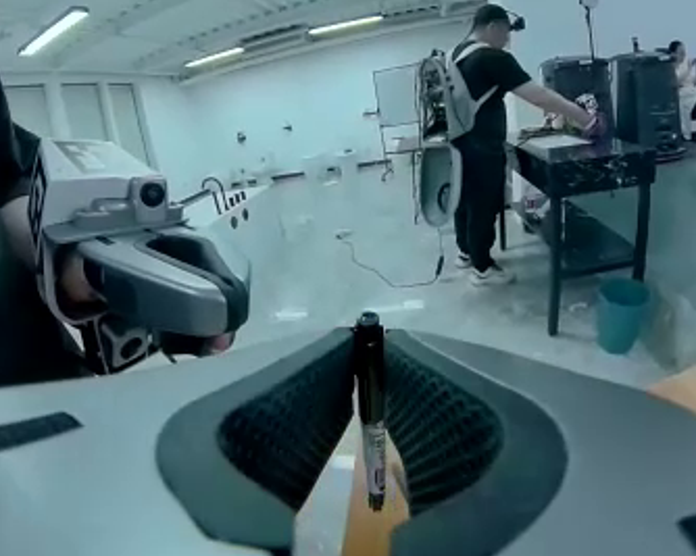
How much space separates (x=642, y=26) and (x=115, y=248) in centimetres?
393.3

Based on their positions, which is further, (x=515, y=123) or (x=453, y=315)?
(x=515, y=123)

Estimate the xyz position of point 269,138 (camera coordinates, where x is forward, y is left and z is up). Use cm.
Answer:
(473.3, 132.2, 221.6)

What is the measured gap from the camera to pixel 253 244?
2.913m

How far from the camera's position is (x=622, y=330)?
111.7cm

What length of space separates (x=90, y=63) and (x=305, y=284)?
5.003 metres

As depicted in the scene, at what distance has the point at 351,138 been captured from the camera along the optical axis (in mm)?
4540

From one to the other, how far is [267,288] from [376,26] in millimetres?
3891

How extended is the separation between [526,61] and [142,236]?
296.4 centimetres

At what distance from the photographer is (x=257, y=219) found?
3.010 m

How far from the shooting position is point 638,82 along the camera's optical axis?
5.600ft

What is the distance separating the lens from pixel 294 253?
312.2 centimetres

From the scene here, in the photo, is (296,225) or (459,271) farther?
(296,225)

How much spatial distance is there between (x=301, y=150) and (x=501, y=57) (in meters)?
4.051

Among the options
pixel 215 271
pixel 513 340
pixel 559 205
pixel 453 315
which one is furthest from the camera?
pixel 453 315

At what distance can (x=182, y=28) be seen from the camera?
3.308m

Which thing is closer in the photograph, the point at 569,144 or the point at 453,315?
the point at 569,144

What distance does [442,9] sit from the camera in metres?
3.233

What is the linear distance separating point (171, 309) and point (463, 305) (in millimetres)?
1913

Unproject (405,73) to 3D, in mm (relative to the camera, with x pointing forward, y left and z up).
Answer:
(3885, -826, 2944)

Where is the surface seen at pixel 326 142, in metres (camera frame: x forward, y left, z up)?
(4.625, 0.372, 2.099)

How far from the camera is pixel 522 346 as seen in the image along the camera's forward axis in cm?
147.9

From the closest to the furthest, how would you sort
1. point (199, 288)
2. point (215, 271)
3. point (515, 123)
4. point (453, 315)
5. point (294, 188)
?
point (199, 288) < point (215, 271) < point (453, 315) < point (515, 123) < point (294, 188)
